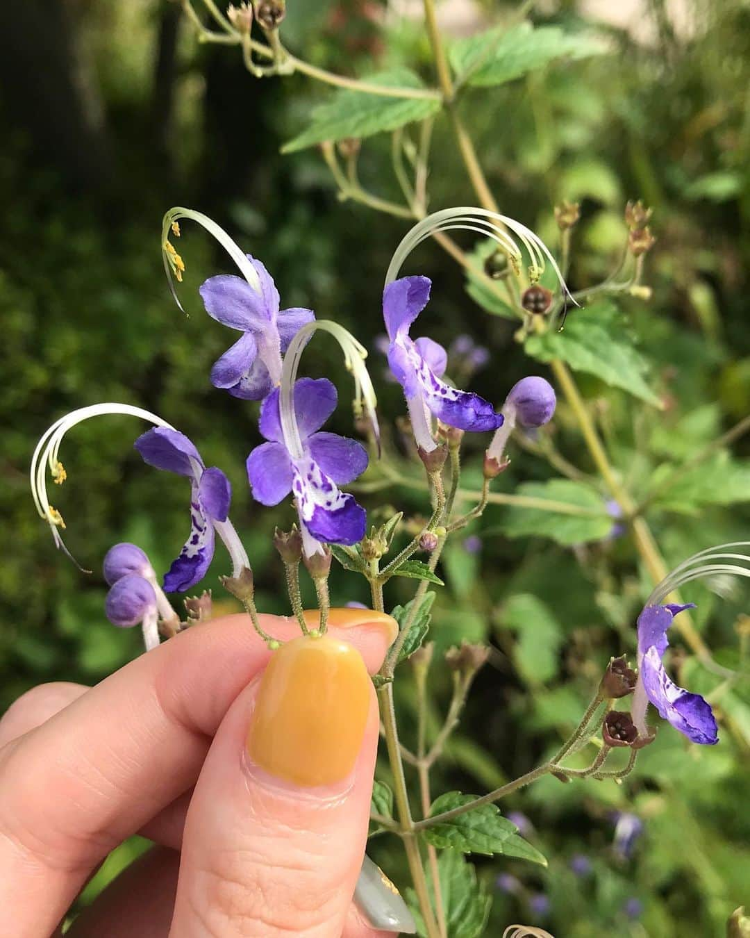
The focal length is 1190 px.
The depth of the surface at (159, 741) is 6.1 in.
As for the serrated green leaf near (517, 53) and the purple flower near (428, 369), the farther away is the serrated green leaf.
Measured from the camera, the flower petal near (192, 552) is 5.2 in away.
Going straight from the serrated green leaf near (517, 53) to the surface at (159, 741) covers 5.0 in.
